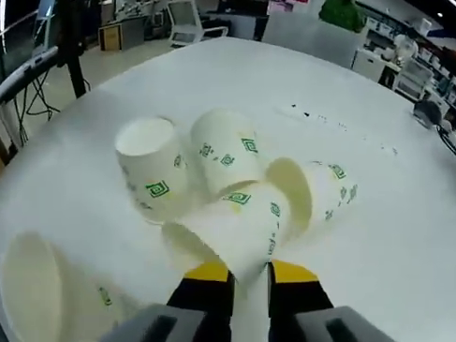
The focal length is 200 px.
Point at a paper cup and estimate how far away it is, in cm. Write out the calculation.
Pixel: (223, 135)
Edges: (198, 160), (255, 137)
Span in the image = sqrt((255 - 198)^2 + (160 - 137)^2) = 61 px
Physical span ≈ 5.8 cm
Distance from the camera = focal length * physical span / span in the image = 200 * 5.8 / 61 = 19.0 cm
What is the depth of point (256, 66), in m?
0.52
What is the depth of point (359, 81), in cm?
63.1
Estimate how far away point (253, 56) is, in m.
0.59
